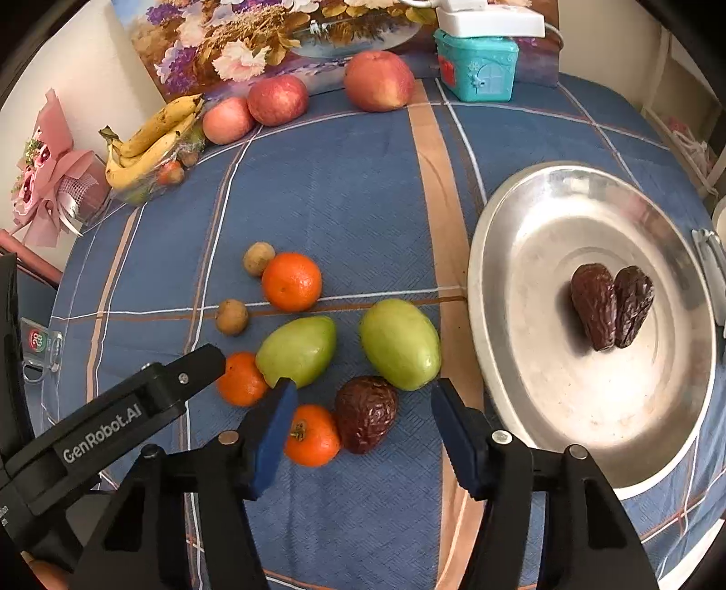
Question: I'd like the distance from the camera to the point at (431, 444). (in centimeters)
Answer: About 14.1 cm

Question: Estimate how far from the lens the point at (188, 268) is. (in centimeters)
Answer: About 22.9 cm

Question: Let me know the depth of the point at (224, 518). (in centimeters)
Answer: About 4.4 cm

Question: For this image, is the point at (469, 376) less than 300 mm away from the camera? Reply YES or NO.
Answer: YES

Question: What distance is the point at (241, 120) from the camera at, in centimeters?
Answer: About 26.6 cm

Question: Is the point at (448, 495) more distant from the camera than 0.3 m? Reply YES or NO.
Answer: NO

